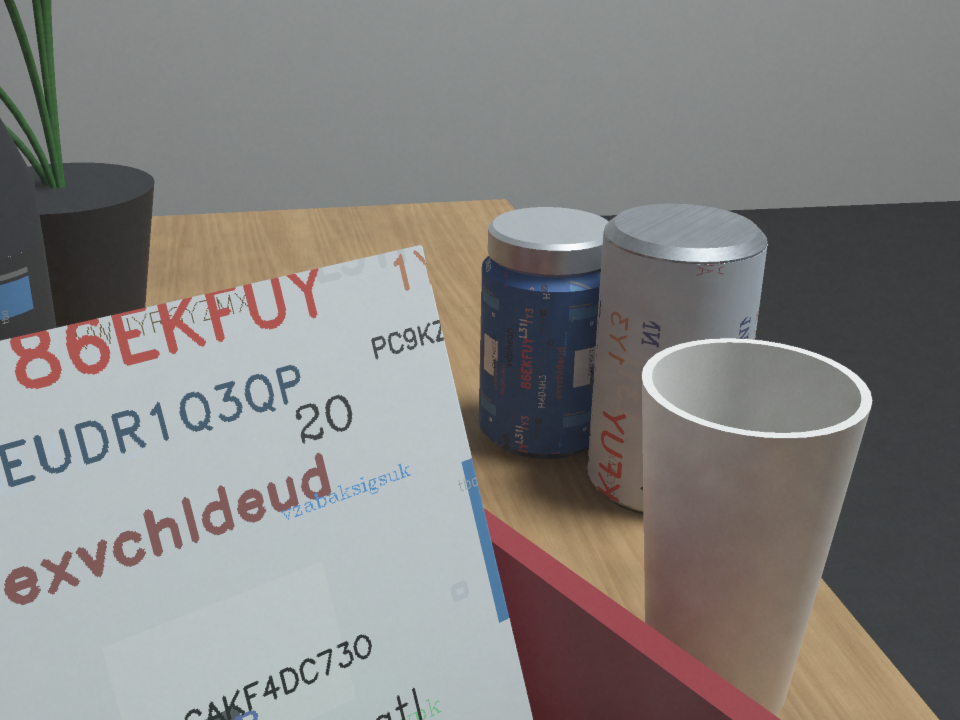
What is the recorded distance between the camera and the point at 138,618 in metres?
0.245

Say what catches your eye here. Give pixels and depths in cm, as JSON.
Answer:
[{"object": "cup", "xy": [743, 499], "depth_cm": 32.9}]

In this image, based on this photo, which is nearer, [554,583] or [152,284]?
[554,583]

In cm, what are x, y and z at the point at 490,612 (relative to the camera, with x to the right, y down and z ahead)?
(0.3, 6.5, 29.6)

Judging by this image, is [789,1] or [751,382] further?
[789,1]

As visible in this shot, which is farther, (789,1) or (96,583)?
(789,1)

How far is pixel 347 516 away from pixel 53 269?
14.79 inches

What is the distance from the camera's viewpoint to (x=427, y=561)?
286 millimetres

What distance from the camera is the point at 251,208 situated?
3.029 m

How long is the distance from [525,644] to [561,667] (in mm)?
16

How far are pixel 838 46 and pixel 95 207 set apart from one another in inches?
115.54

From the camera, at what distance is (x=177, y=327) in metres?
0.252

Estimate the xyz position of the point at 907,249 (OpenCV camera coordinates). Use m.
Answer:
(1.126, -0.291, 3.012)

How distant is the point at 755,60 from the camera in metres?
3.122

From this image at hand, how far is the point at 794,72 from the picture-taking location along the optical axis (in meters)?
3.158

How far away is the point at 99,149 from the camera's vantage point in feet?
9.487

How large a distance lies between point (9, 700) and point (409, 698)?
0.094m

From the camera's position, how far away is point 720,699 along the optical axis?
0.915 feet
